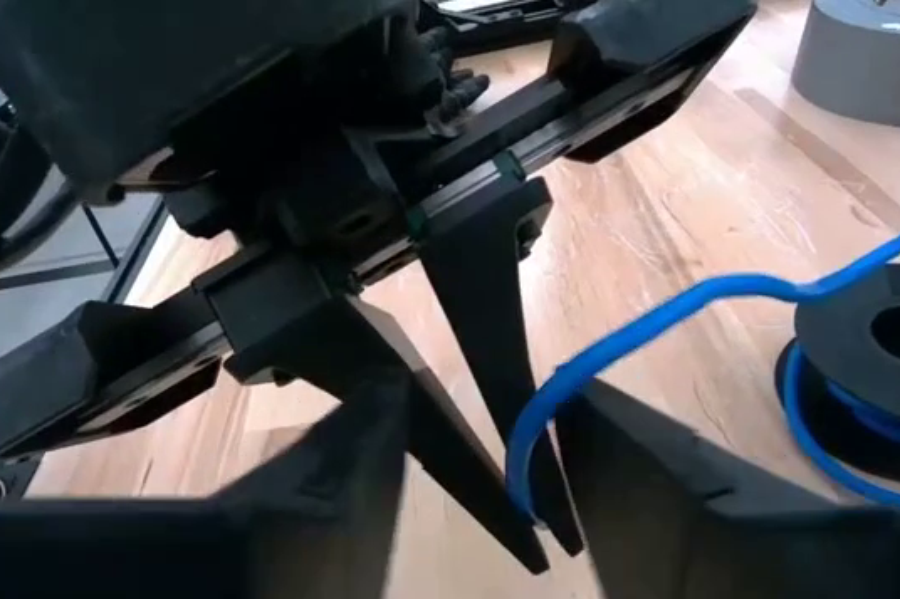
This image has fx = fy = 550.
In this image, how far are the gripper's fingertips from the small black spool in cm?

16.1 centimeters

